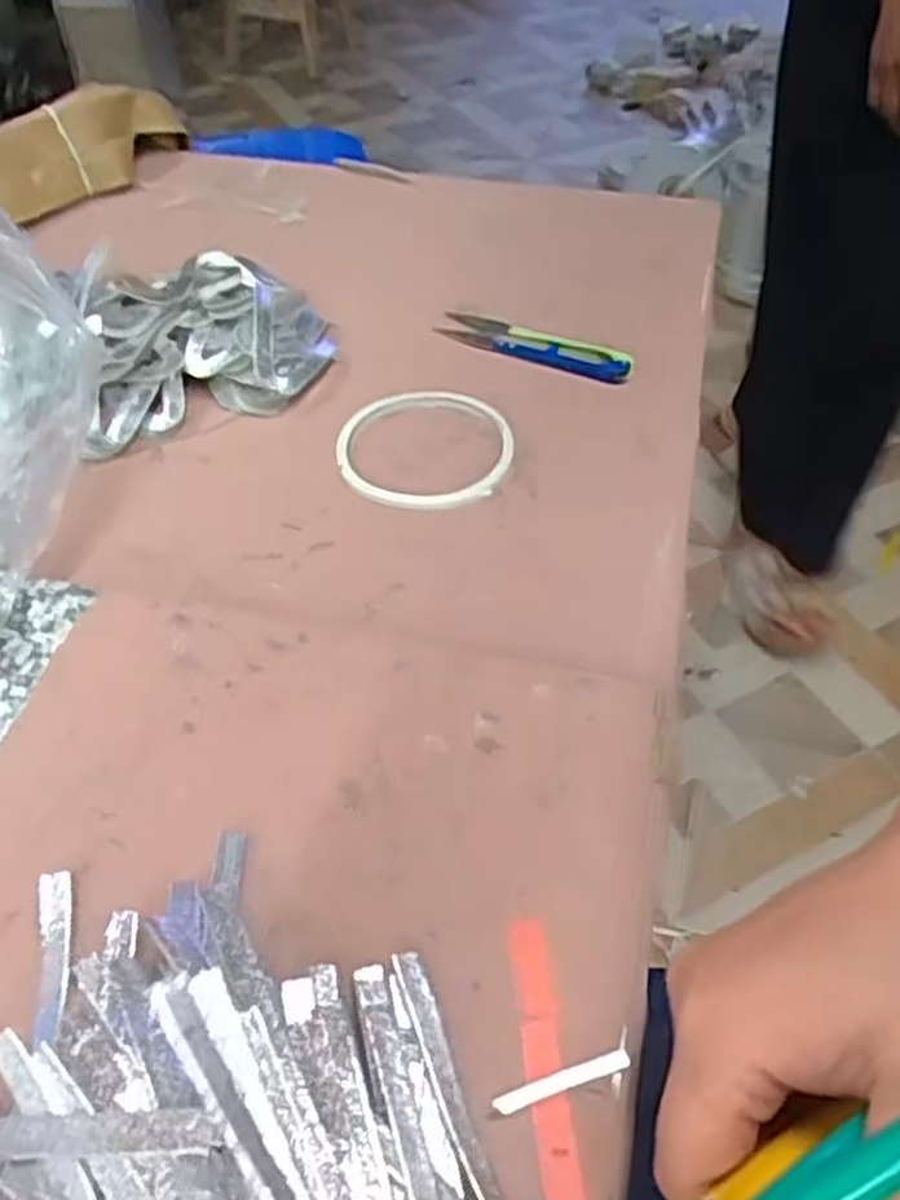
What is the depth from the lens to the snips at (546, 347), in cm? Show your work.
Edge pixels: (436, 329), (630, 377)
Actual size across the line of sight ≈ 11.5 cm
Apparent size = √((630 − 436)² + (377 − 329)²) = 200 px
Focal length ≈ 960 px
Depth = focal length × actual size / apparent size = 960 × 11.5 / 200 = 55.2 cm
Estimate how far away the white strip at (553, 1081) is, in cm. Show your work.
Edge pixels: (492, 1110), (630, 1057)
Actual size across the line of sight ≈ 4.1 cm
Apparent size = √((630 − 492)² + (1110 − 1057)²) = 148 px
Depth = focal length × actual size / apparent size = 960 × 4.1 / 148 = 26.6 cm
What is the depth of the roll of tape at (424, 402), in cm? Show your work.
Edge pixels: (335, 450), (515, 450)
Actual size across the line of sight ≈ 9.3 cm
Apparent size = 515 − 335 = 180 px
Depth = focal length × actual size / apparent size = 960 × 9.3 / 180 = 49.6 cm
